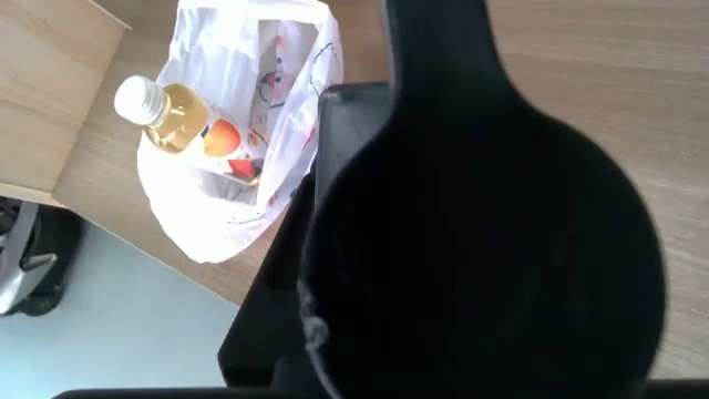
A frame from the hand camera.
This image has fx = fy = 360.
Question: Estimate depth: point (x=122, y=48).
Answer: Depth: 63.8 centimeters.

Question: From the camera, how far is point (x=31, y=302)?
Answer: 150.4 centimeters.

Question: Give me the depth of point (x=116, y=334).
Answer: 140.6 centimeters from the camera.

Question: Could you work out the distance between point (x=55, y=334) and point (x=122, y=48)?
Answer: 148.8 centimeters

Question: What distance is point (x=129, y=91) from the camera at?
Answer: The camera is 30.3 centimeters from point (x=129, y=91).

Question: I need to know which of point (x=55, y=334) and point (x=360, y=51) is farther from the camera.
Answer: The more distant is point (x=55, y=334).

